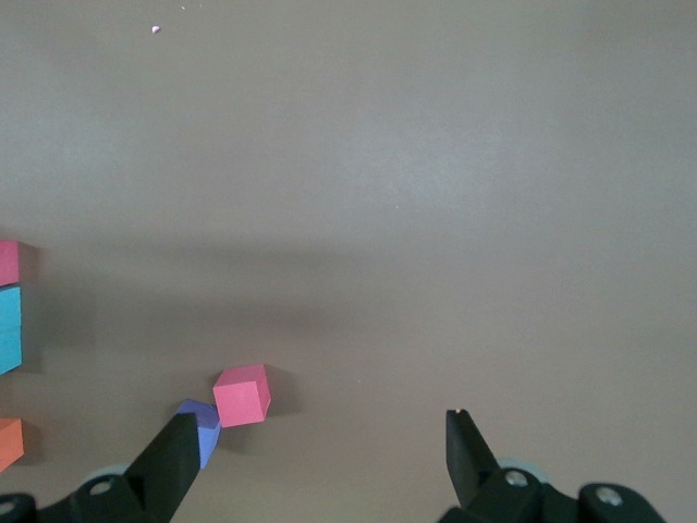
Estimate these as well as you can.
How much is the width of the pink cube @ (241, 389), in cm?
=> 7.1 cm wide.
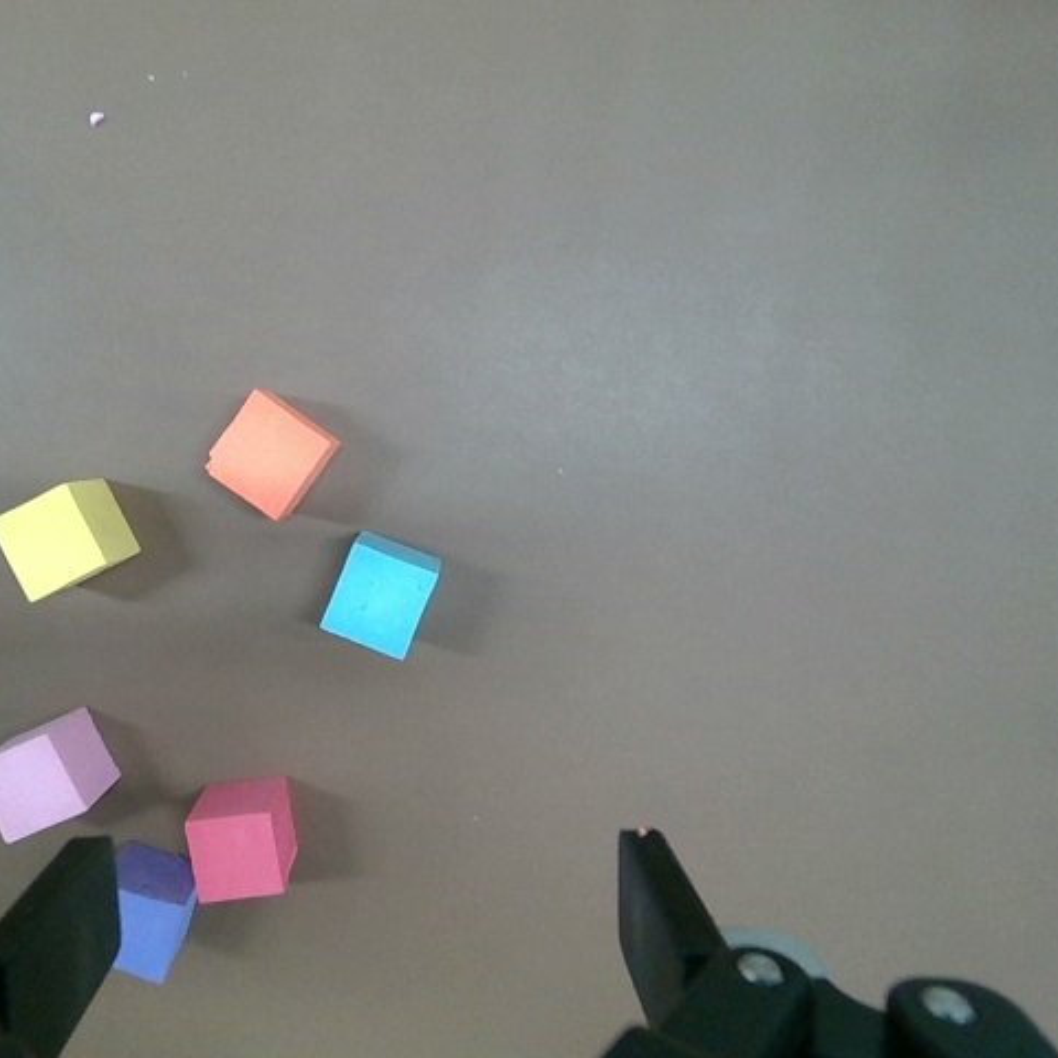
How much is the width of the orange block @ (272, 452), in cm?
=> 6.2 cm wide.
